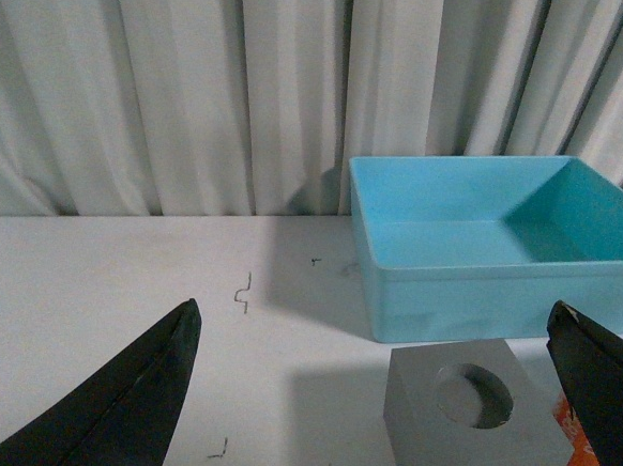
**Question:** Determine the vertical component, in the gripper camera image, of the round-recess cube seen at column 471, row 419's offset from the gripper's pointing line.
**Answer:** Looks like 7.5 inches down.

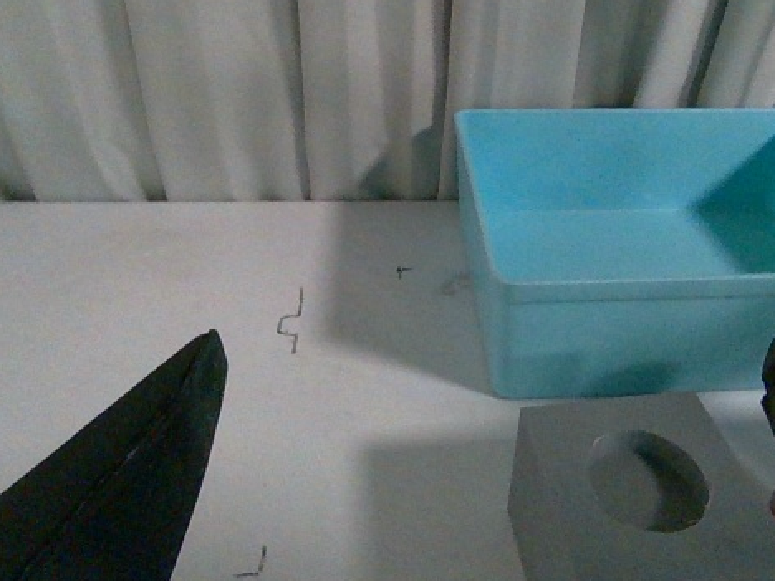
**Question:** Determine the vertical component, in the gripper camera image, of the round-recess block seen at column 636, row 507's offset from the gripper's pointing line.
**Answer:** Looks like 7.4 inches down.

